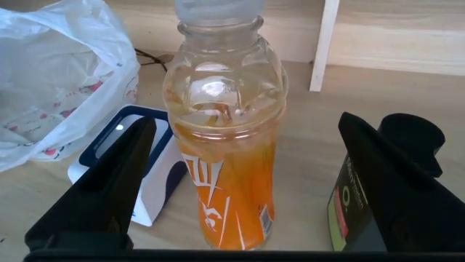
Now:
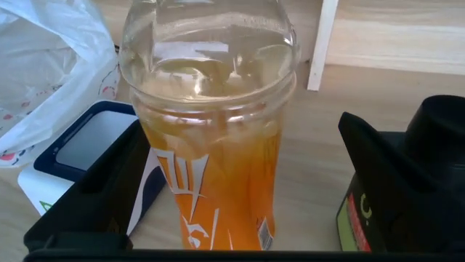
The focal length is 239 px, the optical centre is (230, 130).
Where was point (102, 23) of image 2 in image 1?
[124, 33]
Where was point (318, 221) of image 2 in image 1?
[312, 209]
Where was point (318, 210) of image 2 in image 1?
[312, 200]
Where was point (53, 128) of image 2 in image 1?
[86, 128]
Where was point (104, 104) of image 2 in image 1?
[131, 108]
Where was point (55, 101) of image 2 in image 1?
[88, 105]
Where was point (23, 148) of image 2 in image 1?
[62, 145]
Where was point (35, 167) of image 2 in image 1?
[80, 162]
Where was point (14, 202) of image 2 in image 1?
[61, 190]
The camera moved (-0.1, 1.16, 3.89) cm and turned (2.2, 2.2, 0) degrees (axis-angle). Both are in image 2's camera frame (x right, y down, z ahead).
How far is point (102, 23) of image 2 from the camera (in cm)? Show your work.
In image 1: (124, 33)
Lens distortion: small
With the camera's turn undone = (124, 33) rotated by (-2.2, -2.2, 0) degrees = (114, 42)
Shift in y = 42 - 23 = 19 px
Pixels from centre = 42 - 130 = -88 px
Depth = (focal length · move down - pixels from centre · move ahead) / shift = (239 · 1.16 - (-88) · 3.89) / 19 = (277.24 - (-342.32)) / 19 = 619.56 / 19 = 32.6 cm
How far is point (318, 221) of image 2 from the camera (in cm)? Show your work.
In image 1: (312, 209)
Lens distortion: small
With the camera's turn undone = (312, 209) rotated by (-2.2, -2.2, 0) degrees = (303, 218)
Shift in x = 303 - 318 = -15 px
Pixels from centre = 303 - 230 = 73 px
Depth = (focal length · move right - pixels from centre · move ahead) / shift = (239 · (-0.1) - 73 · 3.89) / (-15) = (-23.9 - 283.97) / (-15) = -307.87 / (-15) = 20.5 cm
